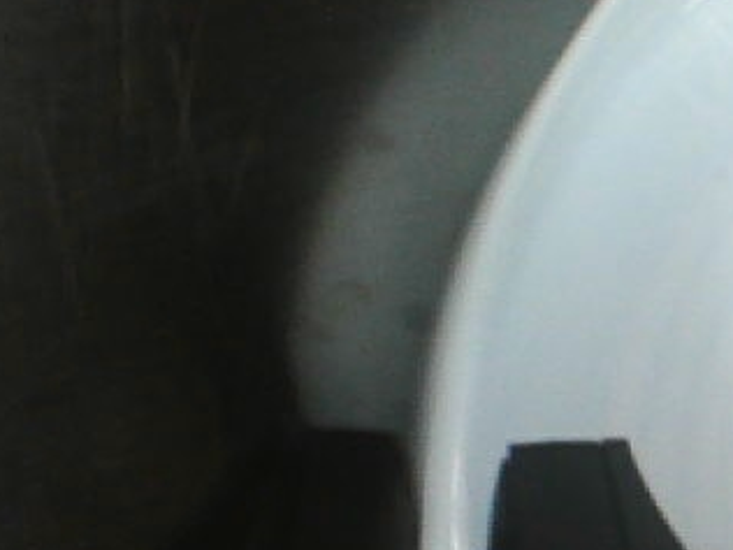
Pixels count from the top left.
Input: I'm checking: the spot at (363, 467) further than 7 centimeters from the camera?
Output: Yes
Input: Check which of the spot at (100, 54) and the spot at (490, 244) is farther from the camera.
Output: spot at (490, 244)
Input: Can you tell how far the spot at (86, 275) is from the camera, in centimetres? No need to be exact. Leave out the unit.
Output: 12
Input: From the camera, how far is the spot at (360, 59), in centimetres? No need to be exact. Leave out the unit.
Output: 13
Input: What depth would a depth sensor at the camera report for the spot at (219, 326), in centimetres? No need to be exact. Leave out the unit.
Output: 12
Input: the camera and the spot at (611, 295) less than 10 centimeters apart?
Output: No
